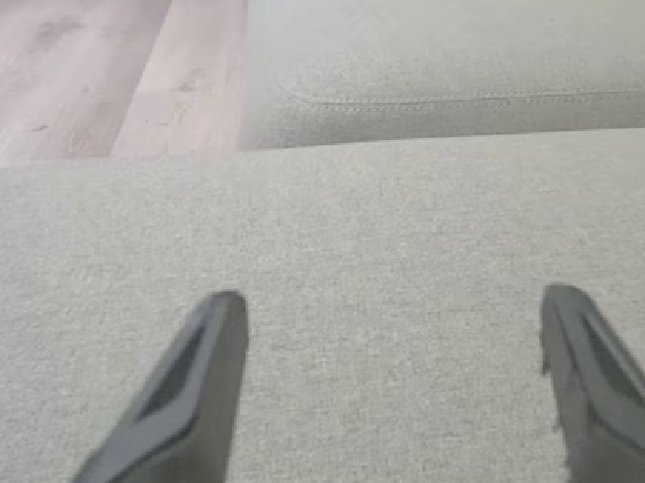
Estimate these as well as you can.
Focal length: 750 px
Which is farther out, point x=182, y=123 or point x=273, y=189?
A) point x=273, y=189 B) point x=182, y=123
B
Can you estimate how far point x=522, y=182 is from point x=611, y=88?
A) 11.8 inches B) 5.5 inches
A
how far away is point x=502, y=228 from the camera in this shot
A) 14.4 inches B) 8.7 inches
A
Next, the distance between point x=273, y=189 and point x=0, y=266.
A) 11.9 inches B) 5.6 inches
B
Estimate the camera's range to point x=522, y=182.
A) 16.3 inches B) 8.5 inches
A
